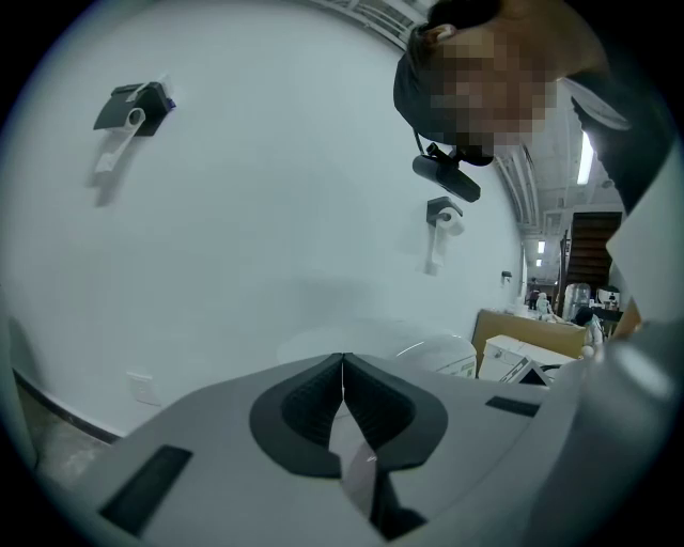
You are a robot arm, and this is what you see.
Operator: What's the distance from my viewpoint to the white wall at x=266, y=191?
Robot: About 34.3 cm.
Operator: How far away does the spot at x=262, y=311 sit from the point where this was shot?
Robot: About 35.6 cm.
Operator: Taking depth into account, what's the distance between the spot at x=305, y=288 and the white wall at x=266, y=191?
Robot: About 25.7 cm.
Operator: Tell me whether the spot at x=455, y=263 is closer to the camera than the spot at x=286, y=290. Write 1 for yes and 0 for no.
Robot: 0
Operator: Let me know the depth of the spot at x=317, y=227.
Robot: About 40.7 cm.
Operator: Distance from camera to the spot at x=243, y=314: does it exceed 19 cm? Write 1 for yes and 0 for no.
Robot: 1
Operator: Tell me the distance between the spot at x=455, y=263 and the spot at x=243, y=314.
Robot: About 95.3 cm.
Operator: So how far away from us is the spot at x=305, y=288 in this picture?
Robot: About 40.1 cm.
